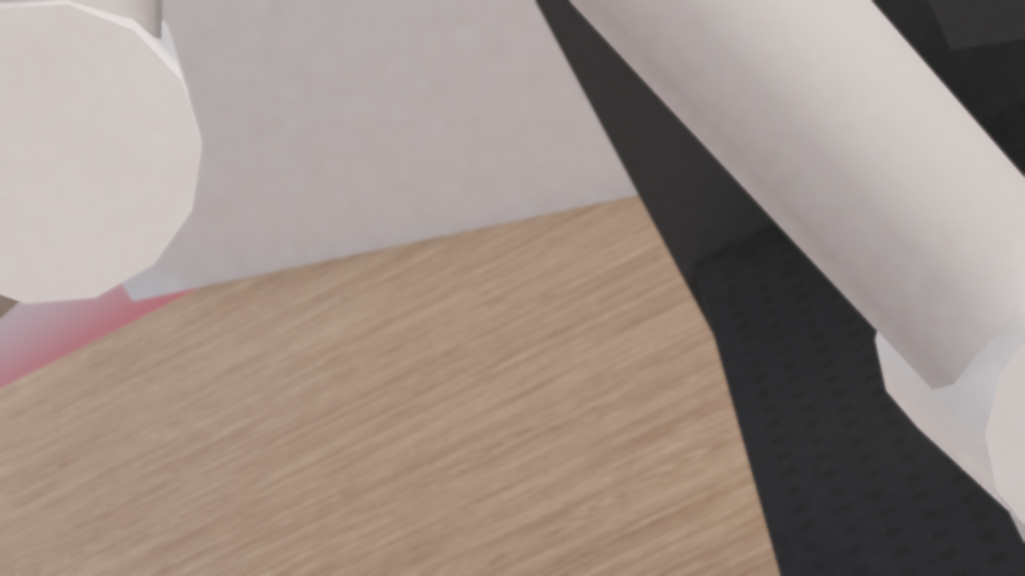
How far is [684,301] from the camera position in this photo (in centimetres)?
370.1

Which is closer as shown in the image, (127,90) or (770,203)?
(127,90)

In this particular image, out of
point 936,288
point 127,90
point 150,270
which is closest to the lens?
point 127,90

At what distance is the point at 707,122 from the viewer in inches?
22.36

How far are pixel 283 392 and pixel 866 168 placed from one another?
376.1 centimetres

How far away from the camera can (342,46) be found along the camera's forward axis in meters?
4.459

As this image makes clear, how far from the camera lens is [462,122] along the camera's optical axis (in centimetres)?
440.3

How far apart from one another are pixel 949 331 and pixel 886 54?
0.261ft

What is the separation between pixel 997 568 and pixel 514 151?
349.8 cm

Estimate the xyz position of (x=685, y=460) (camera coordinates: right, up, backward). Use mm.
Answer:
(256, -256, -3194)

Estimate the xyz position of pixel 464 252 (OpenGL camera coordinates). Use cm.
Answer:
(-9.9, 7.4, -447.2)

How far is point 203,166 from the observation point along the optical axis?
491.9 cm

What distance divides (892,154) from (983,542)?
402mm

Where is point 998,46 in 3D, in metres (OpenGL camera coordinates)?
(0.294, 0.146, -1.304)

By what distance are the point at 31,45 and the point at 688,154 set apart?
82.4 cm

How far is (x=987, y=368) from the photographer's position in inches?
22.95

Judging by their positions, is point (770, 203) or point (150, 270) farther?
point (150, 270)

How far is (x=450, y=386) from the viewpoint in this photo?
3.882 m

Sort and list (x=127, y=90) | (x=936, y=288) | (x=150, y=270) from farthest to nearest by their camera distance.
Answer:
1. (x=150, y=270)
2. (x=936, y=288)
3. (x=127, y=90)

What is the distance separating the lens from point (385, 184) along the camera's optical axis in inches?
182.44

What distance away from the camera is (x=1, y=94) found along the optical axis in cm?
53.5

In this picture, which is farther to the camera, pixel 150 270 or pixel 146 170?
pixel 150 270

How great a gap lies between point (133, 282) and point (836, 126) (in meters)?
4.873
